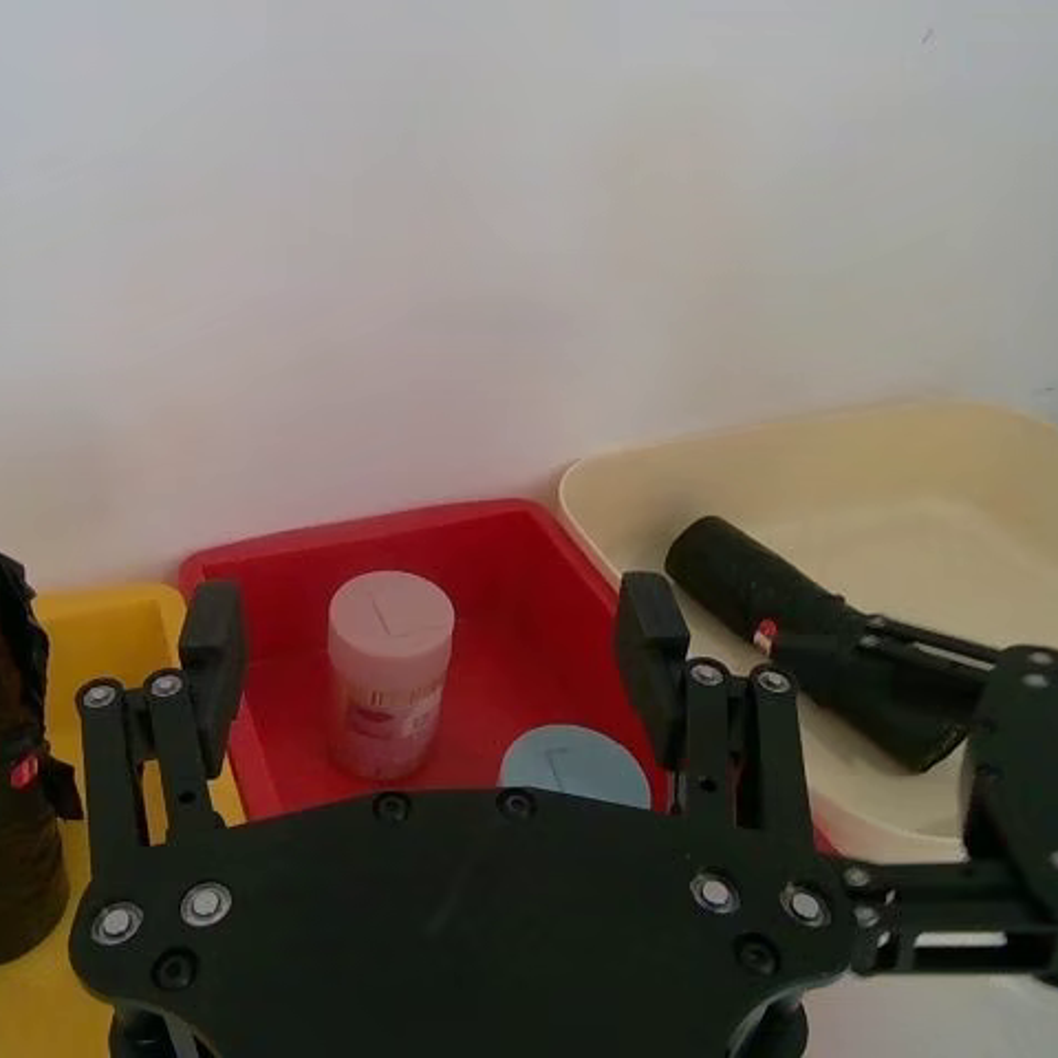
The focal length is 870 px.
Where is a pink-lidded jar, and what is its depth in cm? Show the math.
Location: (391, 618)
Opposite edges: (336, 675), (444, 675)
Apparent size = 444 - 336 = 108 px
Real size ≈ 4.4 cm
Distance = focal length × real size / apparent size = 870 × 4.4 / 108 = 35.4 cm
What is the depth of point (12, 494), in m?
0.347
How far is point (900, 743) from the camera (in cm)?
42.5
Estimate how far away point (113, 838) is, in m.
0.130
